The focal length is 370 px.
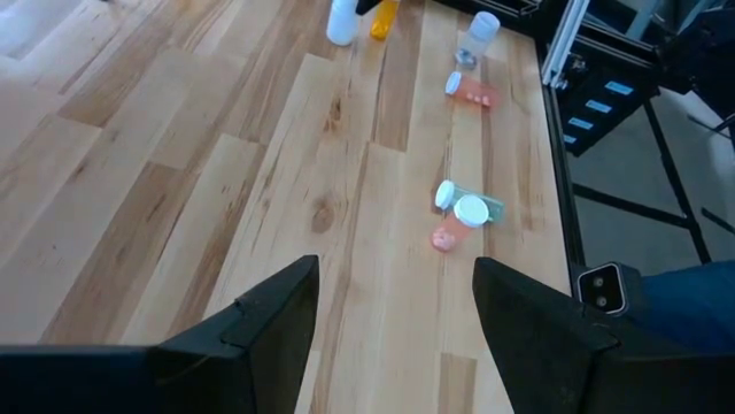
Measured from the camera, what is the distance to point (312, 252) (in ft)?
1.012

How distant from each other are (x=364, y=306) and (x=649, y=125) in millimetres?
2424

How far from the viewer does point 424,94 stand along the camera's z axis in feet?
1.439

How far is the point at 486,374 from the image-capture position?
0.976 ft

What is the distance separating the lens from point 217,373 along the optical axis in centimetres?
4.6

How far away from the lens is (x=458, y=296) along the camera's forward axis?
1.064 ft

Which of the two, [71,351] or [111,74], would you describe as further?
[111,74]

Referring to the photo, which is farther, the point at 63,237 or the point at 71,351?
the point at 63,237

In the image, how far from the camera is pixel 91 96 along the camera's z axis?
0.323m

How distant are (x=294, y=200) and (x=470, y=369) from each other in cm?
20.2

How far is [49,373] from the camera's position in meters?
0.034

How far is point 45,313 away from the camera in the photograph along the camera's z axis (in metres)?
0.240

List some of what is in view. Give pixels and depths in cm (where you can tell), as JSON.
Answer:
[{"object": "toppled green bottle", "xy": [492, 205]}, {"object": "upright pink bottle", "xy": [469, 212], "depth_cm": 29.6}]

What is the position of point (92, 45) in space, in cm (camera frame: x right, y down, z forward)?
(-26.3, -15.6, 34.8)

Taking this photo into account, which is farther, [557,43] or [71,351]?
[557,43]

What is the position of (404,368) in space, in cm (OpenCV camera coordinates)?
(2.7, 12.1, 28.3)

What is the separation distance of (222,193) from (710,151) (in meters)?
2.772

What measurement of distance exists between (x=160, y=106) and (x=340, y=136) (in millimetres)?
167
